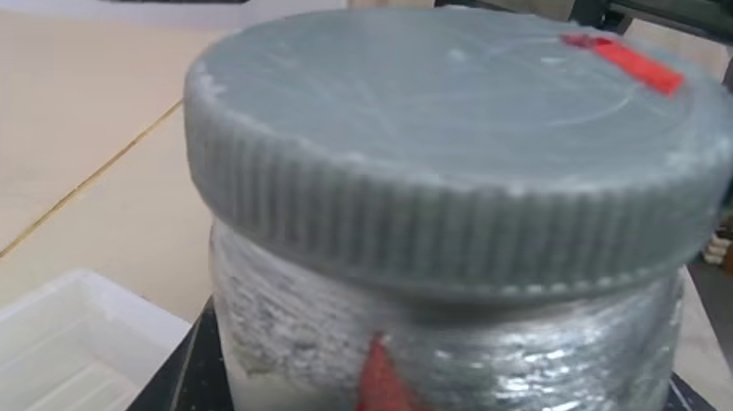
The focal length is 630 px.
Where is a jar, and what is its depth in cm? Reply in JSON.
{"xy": [376, 194], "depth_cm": 5.0}
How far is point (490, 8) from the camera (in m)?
0.118
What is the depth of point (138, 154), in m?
0.426
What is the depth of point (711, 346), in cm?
27.6
